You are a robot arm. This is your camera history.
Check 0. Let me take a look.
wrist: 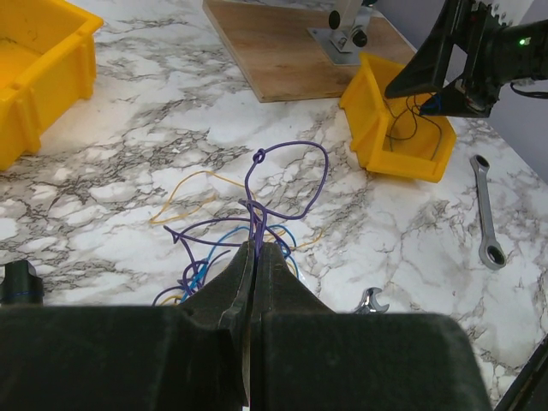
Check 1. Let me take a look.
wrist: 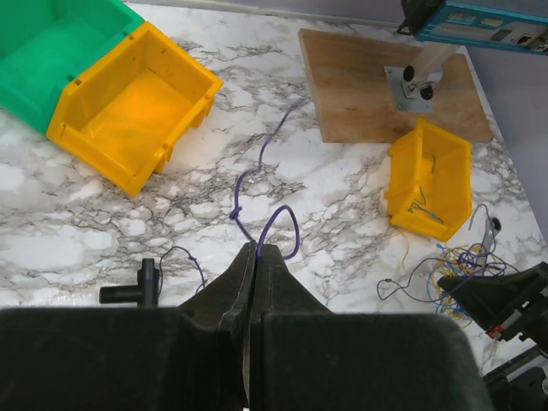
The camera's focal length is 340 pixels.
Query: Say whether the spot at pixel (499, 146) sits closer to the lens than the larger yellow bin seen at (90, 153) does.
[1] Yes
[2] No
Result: [2] No
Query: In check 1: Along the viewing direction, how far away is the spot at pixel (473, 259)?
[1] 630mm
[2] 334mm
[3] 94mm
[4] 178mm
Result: [1] 630mm
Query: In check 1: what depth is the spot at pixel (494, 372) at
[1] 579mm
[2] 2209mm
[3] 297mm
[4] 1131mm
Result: [1] 579mm
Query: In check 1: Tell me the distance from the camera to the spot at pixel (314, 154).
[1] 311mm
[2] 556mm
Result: [2] 556mm
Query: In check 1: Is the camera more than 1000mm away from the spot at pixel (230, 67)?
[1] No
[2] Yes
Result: [1] No
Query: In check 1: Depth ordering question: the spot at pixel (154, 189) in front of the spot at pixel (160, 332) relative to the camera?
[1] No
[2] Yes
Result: [1] No
